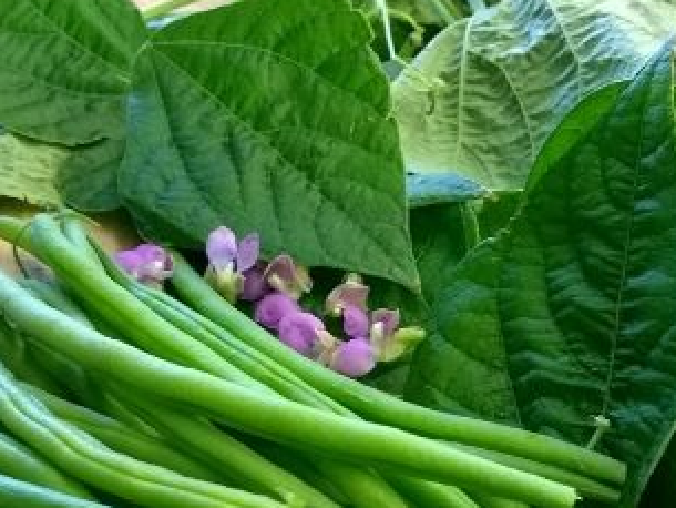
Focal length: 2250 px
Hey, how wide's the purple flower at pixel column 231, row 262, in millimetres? I'd estimate 12 mm.
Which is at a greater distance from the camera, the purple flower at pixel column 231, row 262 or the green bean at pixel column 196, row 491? That would be the purple flower.
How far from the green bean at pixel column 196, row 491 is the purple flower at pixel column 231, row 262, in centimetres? Just about 9.3 cm.
